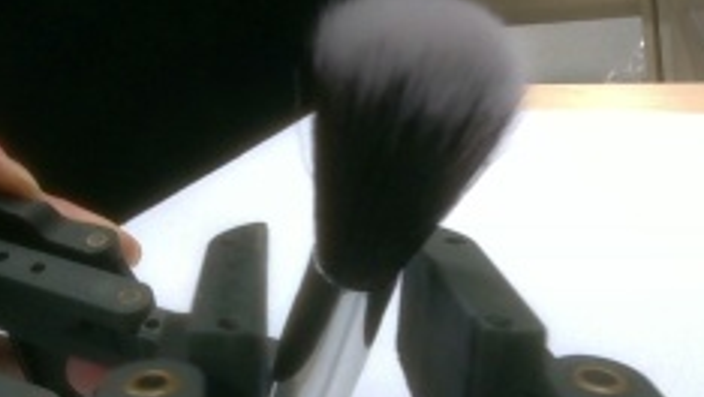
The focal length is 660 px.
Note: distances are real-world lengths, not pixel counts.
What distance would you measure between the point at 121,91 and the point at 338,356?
39.34 inches

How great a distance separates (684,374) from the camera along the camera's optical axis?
239 mm

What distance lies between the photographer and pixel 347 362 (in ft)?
0.316

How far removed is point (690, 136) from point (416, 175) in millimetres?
372

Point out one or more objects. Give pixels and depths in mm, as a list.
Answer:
- makeup brush (362,266): 70 mm

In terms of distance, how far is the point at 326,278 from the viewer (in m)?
0.076

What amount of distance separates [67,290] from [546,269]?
23.6 centimetres

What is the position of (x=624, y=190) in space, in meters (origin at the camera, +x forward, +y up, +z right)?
(0.359, 0.003, 0.140)

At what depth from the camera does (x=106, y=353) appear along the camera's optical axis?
0.137 metres

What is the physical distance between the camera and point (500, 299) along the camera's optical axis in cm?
7.9

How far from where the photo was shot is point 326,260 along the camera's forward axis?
73 millimetres

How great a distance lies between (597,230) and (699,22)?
1.429 metres

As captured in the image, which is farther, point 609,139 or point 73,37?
point 73,37

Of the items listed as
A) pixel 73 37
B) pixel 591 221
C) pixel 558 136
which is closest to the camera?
pixel 591 221

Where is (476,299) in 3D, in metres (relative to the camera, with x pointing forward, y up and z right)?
(0.079, -0.012, 0.014)

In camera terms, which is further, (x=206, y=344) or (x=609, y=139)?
(x=609, y=139)

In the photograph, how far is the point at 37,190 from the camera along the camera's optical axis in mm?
158

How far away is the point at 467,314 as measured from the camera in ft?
0.249
